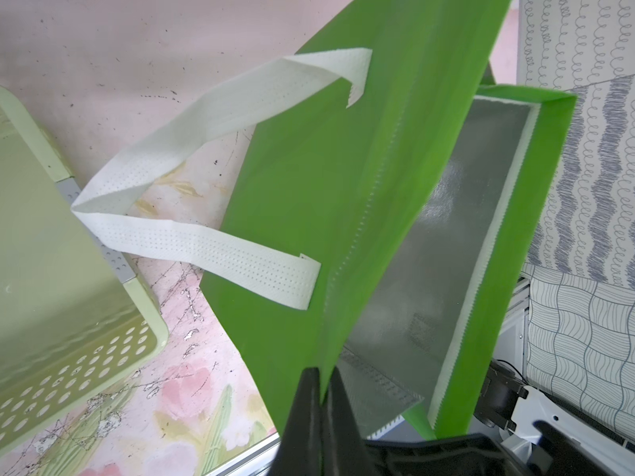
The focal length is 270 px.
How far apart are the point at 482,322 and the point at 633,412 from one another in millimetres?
650

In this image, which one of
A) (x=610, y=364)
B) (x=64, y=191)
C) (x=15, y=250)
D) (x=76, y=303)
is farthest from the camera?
(x=610, y=364)

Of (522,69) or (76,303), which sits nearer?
(76,303)

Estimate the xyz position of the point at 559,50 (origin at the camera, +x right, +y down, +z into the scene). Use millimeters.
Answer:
(463, -335, 497)

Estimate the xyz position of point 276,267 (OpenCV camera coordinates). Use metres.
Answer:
(-0.019, 0.013, 0.128)

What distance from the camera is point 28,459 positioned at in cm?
27.5

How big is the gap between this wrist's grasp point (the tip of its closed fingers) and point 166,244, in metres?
0.103

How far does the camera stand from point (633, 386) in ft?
1.687

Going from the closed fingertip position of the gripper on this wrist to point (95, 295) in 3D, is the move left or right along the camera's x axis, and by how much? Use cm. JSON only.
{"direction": "left", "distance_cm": 22.6}

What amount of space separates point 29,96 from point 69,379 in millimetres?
232

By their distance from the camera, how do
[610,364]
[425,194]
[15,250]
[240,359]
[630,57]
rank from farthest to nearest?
[610,364] > [630,57] > [240,359] > [15,250] > [425,194]

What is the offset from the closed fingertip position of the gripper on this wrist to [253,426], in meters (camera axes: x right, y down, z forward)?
(-0.091, 0.200, 0.286)

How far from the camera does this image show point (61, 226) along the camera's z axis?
25.2 cm

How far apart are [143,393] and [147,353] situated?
125 millimetres

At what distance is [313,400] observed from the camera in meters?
0.077

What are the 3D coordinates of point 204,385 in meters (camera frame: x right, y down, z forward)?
(-0.142, 0.173, 0.341)

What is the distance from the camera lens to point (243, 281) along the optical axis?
13.5cm

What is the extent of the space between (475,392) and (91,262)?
35.4 cm

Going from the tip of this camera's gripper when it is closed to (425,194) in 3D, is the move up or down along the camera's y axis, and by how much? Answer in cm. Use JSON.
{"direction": "up", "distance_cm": 6.1}

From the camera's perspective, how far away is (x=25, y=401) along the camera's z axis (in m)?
0.231

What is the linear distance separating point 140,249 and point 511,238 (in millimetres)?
242

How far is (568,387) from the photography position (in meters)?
0.613

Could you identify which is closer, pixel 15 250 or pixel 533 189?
pixel 533 189

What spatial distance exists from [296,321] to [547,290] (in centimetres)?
72.6

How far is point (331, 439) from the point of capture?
6.5cm

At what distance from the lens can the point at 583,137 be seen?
1.611 ft

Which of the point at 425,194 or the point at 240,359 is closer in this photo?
the point at 425,194
